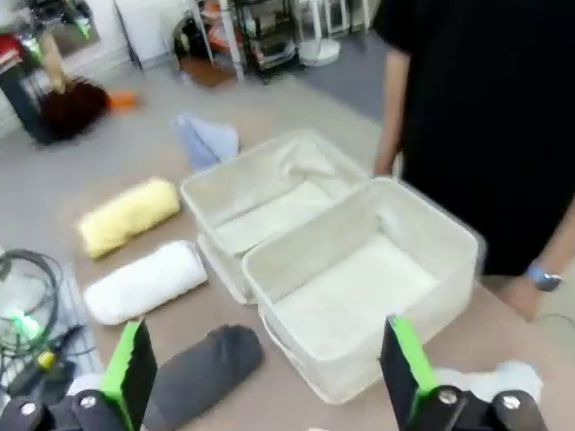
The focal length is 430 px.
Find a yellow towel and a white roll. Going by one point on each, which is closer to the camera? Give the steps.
Yellow towel: pixel (149, 204), depth ~ 86.7 cm
White roll: pixel (141, 286), depth ~ 69.6 cm
Compare the depths: 69.6 < 86.7
Closer to the camera: white roll
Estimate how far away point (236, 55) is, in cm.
311.0
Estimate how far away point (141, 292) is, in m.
0.696
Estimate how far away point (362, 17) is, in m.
3.529
